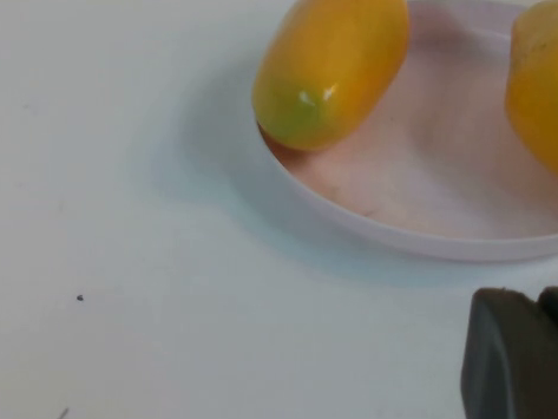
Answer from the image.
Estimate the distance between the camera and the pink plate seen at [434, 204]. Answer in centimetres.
29.8 cm.
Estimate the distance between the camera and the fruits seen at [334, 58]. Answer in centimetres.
29.0 cm.
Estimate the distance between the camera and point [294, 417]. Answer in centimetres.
23.6 cm.
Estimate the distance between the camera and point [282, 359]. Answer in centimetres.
25.2 cm.
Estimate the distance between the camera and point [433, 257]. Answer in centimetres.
27.9 cm.
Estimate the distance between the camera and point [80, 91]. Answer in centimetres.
38.2 cm.
